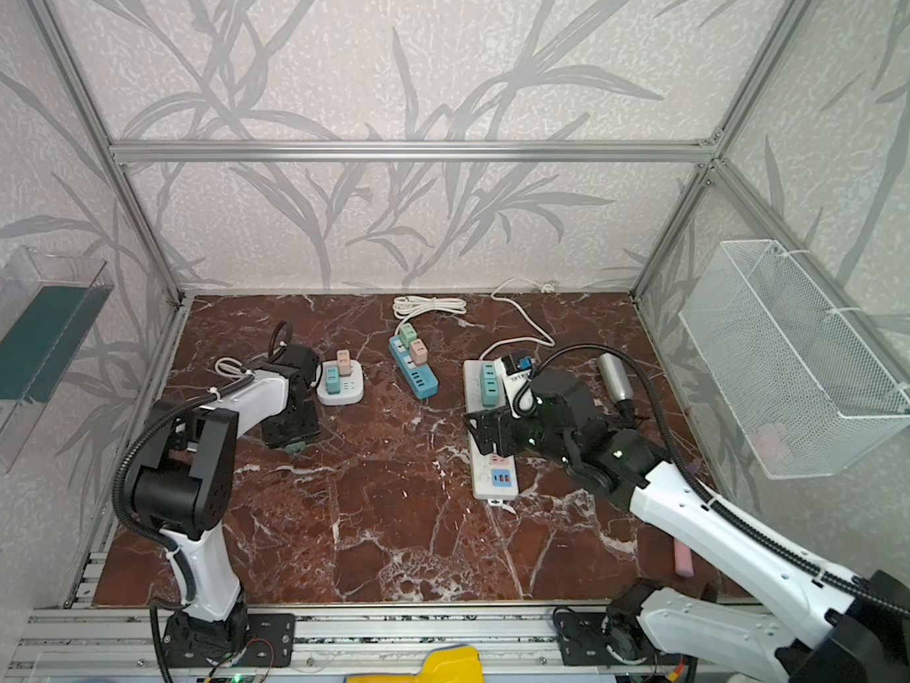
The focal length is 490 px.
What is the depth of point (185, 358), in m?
1.120
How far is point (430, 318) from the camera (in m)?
1.197
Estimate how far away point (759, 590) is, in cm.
45.5
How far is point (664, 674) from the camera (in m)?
0.733
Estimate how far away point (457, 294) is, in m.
1.259
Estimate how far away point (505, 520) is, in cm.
88.4
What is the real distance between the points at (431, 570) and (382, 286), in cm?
70.1
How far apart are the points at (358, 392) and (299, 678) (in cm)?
50.2
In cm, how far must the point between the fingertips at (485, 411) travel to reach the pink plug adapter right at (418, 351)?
26.9
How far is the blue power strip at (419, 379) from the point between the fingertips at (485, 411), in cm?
26.2
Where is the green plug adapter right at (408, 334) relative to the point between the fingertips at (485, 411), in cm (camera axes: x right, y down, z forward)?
-11.6, -12.9, 26.5
